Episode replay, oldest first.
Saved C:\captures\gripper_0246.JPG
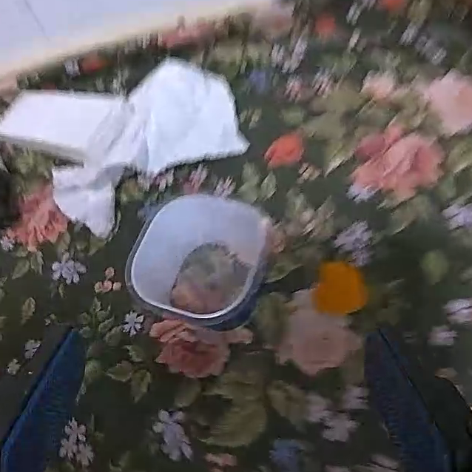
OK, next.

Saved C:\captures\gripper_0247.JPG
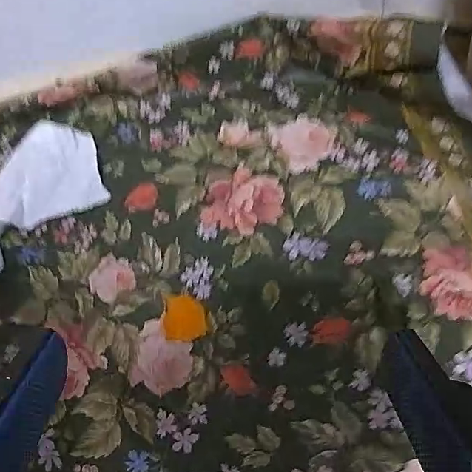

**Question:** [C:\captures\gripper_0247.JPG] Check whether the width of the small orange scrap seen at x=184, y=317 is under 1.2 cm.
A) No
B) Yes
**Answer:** A) No

